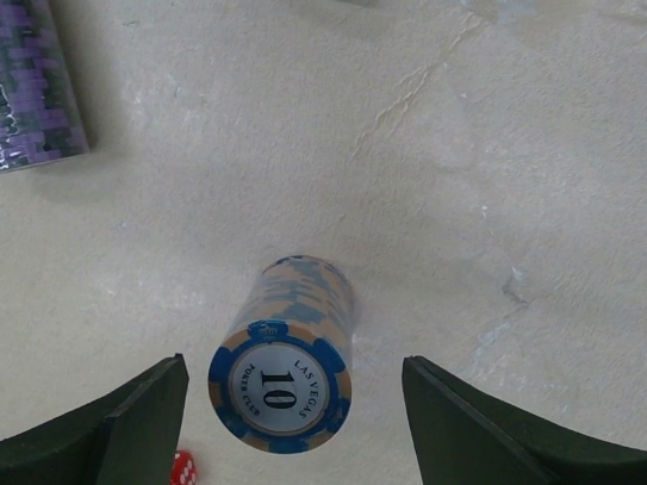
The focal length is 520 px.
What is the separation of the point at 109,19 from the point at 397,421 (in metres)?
0.192

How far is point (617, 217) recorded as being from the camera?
7.45 inches

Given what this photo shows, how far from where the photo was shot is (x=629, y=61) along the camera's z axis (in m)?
0.177

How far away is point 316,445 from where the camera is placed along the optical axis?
5.64 inches

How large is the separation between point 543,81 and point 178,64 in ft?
0.429

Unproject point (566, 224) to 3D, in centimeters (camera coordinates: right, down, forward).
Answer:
(8.8, -0.7, 19.1)

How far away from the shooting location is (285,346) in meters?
0.138

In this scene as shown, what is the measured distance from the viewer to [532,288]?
19.8 centimetres

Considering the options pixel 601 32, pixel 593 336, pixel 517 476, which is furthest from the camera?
pixel 593 336

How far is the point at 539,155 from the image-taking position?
18.6 cm

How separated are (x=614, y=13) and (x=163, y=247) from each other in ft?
0.596

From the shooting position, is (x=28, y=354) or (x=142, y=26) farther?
(x=28, y=354)

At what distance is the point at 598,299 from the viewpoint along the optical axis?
0.197 m

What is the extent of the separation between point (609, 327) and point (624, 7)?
0.371ft

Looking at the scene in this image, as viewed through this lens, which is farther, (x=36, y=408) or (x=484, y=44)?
(x=36, y=408)

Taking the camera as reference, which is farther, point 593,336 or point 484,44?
point 593,336

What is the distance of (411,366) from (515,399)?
3.66 inches

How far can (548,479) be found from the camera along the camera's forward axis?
2.55 inches

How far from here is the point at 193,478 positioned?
22.4 cm

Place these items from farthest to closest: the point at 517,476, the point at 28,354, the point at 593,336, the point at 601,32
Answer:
the point at 28,354, the point at 593,336, the point at 601,32, the point at 517,476

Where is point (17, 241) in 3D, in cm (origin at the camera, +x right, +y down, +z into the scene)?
(-12.8, 0.0, 20.9)

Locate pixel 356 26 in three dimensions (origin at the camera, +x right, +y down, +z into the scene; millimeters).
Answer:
(11, -76, 181)

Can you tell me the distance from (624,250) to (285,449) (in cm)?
14.1
